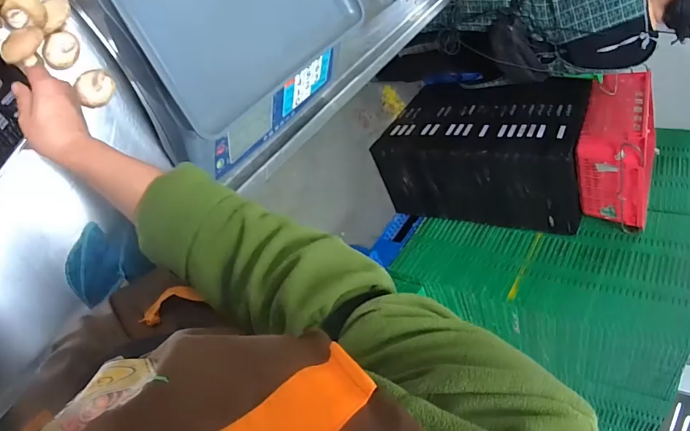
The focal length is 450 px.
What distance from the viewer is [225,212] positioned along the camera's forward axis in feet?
1.18

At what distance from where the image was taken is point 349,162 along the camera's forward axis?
1.86 metres

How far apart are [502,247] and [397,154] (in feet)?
1.97

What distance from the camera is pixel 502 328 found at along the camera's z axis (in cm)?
164.5

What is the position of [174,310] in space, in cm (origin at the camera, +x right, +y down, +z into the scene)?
(-16.3, 9.6, 40.9)

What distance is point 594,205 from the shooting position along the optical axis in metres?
1.61

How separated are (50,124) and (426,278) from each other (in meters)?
1.62

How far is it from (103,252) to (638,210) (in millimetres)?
1702

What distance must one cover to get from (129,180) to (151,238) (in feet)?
0.19

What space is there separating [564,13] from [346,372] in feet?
4.09

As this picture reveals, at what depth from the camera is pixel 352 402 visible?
7.49 inches

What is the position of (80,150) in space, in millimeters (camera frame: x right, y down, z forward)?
(-248, -60, 368)

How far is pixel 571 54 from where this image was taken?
1.17 m

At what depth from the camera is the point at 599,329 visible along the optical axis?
140.1cm

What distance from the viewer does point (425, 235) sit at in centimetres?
201.5

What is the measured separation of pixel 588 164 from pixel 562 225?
0.30m

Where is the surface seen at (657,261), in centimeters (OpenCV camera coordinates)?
(124.8, 19.2, 143.6)

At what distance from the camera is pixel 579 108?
157.4cm
